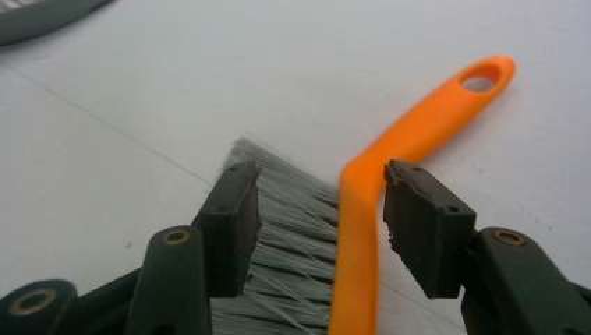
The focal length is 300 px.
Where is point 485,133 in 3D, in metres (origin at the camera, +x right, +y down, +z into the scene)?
(0.098, -0.017, 0.155)

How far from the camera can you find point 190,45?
228 mm

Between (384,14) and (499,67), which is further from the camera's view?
(384,14)

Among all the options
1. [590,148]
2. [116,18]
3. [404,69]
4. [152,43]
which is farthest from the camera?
[116,18]

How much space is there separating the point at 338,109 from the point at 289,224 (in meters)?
0.077

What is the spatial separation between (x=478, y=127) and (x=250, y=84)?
13.6 centimetres

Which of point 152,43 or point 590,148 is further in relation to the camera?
point 152,43

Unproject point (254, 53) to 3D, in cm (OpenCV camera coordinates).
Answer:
(-2.9, -8.0, 21.2)

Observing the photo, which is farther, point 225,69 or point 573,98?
point 225,69

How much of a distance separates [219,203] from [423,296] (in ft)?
0.321

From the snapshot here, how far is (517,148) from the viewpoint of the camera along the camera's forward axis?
0.486 ft

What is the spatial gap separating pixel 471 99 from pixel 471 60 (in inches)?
1.86

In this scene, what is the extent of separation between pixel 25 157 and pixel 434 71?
0.859 feet

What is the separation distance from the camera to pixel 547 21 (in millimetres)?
188

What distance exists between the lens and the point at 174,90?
20.5 centimetres

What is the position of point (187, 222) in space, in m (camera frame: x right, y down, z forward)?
(-0.055, 0.028, 0.155)

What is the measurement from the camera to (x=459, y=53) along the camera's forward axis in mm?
185

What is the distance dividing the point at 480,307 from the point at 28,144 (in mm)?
258

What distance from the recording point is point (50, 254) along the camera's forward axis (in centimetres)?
15.6

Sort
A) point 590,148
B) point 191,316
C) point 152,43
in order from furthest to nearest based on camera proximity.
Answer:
point 152,43 > point 590,148 > point 191,316

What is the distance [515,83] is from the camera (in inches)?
6.61

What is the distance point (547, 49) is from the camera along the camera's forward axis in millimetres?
177

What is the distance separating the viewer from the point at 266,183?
6.22 inches
